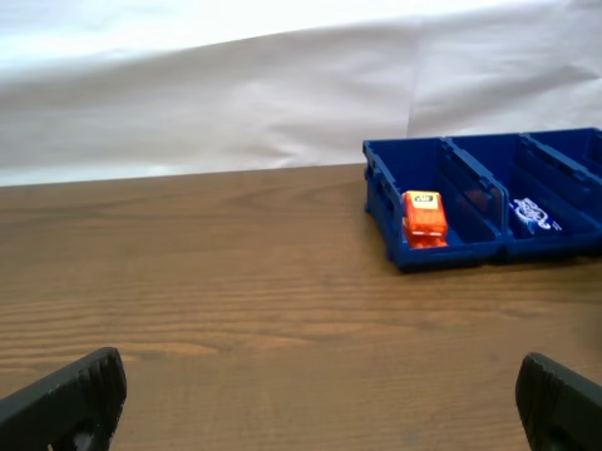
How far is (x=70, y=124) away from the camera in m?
0.581

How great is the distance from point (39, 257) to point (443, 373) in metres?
0.429

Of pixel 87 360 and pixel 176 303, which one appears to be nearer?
pixel 87 360

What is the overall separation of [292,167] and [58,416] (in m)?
0.568

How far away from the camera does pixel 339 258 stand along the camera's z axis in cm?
42.5

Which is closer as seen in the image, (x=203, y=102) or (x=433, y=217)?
(x=433, y=217)

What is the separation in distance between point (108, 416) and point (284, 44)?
52.5cm

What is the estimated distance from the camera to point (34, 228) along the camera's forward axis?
0.505 metres

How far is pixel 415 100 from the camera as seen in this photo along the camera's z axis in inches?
22.98

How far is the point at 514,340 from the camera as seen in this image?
0.319m

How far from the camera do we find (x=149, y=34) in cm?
52.6

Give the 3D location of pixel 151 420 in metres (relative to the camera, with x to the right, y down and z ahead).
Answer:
(-0.101, 0.132, 0.276)

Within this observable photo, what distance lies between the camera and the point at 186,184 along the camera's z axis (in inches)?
23.45

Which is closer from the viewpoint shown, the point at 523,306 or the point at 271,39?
the point at 523,306

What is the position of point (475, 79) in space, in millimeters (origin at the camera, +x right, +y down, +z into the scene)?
(251, -209, 573)

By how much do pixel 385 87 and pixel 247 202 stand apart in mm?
253

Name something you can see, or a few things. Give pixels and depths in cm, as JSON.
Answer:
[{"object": "creased white cloth", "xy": [172, 88], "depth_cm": 56.1}]

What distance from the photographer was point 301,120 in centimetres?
59.2
